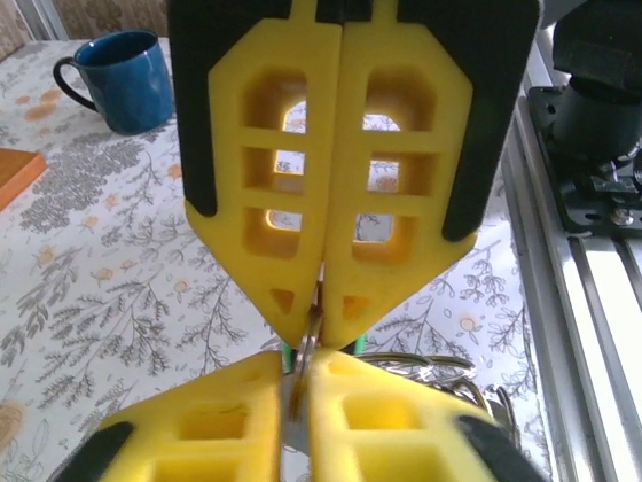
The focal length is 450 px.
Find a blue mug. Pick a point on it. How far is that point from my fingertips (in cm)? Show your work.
Where the fingertips would meet: pixel (294, 370), depth: about 9.4 cm
Blue mug: pixel (123, 68), depth: about 43.4 cm
Ahead = object depth - fingertip depth = 43.4 - 9.4 = 34.0 cm
Right of the fingertips: about -16.1 cm
Down from the fingertips: about -17.0 cm
Distance = sqrt(ahead^2 + right^2 + down^2) = sqrt(34.0^2 + (-16.1)^2 + (-17.0)^2) = 41.3 cm
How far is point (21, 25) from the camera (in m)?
0.743
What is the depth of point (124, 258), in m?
0.362
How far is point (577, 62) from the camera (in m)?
0.315
